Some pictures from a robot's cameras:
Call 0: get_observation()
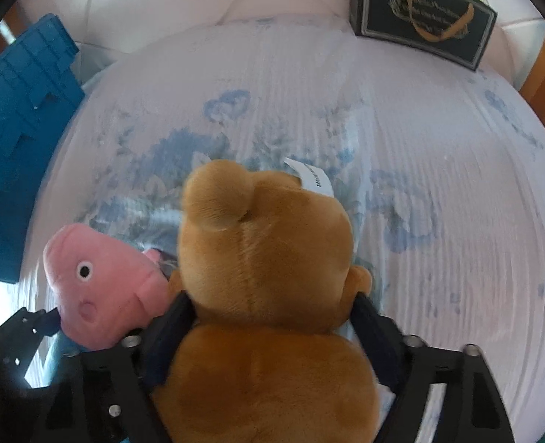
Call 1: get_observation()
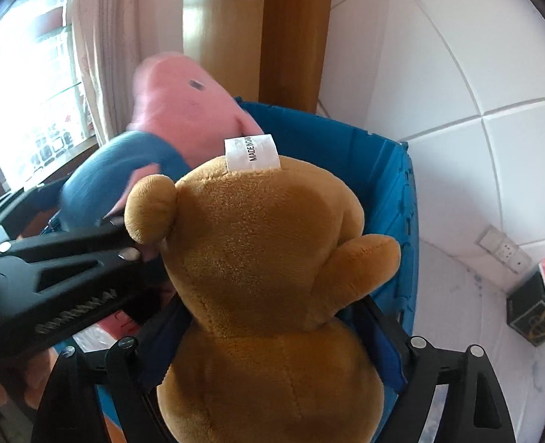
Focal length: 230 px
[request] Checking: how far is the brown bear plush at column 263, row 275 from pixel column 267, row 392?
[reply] about 0.047 m
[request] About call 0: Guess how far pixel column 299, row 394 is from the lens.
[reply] about 0.067 m
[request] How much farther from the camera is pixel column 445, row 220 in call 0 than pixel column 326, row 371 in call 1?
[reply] 0.095 m
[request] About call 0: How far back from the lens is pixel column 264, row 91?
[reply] about 0.255 m
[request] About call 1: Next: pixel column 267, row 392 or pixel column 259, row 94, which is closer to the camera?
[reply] pixel column 267, row 392
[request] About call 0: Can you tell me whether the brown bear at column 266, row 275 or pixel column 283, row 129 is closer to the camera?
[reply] the brown bear at column 266, row 275
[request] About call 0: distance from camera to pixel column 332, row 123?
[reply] about 0.223 m
